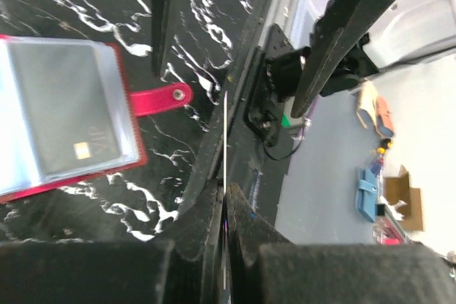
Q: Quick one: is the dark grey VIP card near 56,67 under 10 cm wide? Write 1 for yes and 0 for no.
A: 1
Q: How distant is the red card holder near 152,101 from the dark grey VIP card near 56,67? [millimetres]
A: 86
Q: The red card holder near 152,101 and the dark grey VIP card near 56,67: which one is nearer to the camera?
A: dark grey VIP card
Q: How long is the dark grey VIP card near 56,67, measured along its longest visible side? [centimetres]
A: 8.6
